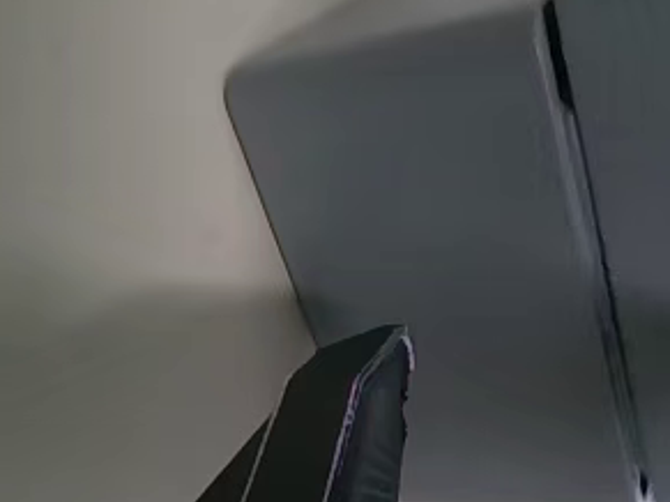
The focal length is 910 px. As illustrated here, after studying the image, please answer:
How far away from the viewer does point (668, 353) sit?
0.10m

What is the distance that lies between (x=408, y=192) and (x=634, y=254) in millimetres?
26

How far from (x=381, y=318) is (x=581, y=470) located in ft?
0.11

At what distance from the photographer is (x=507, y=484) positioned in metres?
0.12

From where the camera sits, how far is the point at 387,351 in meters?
0.09

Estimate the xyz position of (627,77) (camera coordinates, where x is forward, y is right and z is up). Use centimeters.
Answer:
(9.0, 3.0, 1.8)

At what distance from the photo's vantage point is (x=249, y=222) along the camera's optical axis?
114 mm

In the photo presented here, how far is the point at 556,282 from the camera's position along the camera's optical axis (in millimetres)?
101

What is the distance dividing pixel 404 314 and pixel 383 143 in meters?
0.02

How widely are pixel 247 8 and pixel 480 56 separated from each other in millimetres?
36

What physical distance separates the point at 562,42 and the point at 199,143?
0.04 meters

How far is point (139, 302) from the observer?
0.10m

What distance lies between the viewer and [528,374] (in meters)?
0.11

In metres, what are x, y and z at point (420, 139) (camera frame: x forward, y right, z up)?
(0.099, 0.009, 0.012)

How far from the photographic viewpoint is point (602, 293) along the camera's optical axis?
101mm

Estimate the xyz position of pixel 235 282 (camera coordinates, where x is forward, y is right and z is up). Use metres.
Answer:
(0.111, -0.012, -0.004)

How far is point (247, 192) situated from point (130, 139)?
21 mm

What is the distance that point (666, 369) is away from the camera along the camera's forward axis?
0.10 metres
